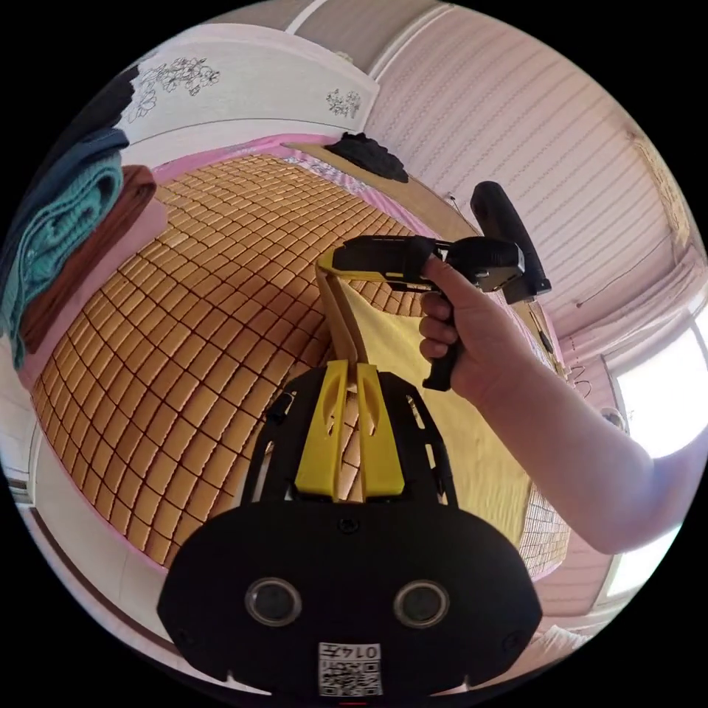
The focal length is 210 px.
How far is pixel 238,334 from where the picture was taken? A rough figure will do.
237 millimeters
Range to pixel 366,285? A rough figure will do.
376 millimeters
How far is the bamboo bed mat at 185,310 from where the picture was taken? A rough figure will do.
213 millimeters
